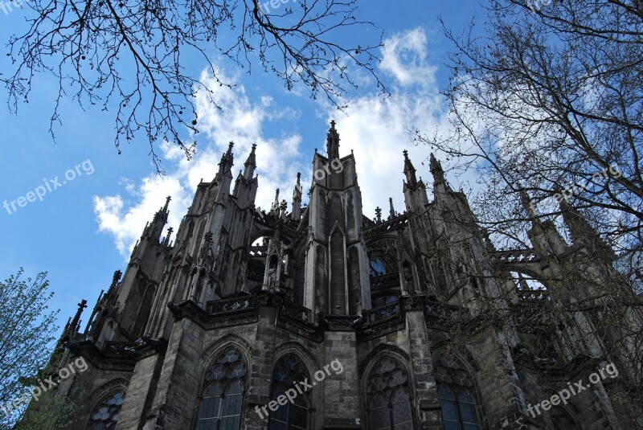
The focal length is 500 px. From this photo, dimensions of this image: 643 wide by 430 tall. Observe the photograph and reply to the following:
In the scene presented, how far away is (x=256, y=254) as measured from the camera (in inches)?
1070

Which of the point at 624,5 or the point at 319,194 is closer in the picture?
the point at 624,5

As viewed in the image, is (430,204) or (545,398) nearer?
(545,398)

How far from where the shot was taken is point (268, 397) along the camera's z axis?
13.1m

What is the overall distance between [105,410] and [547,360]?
47.8 ft

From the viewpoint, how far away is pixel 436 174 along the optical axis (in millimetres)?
23859

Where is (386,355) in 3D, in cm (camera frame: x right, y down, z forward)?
(202, 439, 1549)

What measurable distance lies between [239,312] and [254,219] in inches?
426

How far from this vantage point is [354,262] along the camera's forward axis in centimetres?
1881

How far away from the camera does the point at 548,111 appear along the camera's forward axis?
8922 mm

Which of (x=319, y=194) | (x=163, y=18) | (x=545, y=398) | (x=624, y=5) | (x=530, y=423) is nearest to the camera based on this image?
(x=163, y=18)

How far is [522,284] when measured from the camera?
1867cm

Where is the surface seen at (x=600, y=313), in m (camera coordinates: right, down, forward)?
(4.85, 1.72, 8.62)

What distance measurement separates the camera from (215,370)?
1488 centimetres

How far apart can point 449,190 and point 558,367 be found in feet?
26.0

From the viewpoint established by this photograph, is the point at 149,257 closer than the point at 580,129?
No

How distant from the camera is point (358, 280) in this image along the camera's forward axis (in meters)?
18.2

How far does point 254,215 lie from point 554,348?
51.0ft

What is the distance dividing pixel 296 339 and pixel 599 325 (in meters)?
9.20

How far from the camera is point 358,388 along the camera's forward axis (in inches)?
567

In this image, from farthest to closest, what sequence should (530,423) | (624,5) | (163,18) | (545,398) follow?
1. (545,398)
2. (530,423)
3. (624,5)
4. (163,18)

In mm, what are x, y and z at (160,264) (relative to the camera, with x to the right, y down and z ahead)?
(-8141, 2477, 25062)

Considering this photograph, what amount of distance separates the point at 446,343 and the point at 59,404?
39.7ft
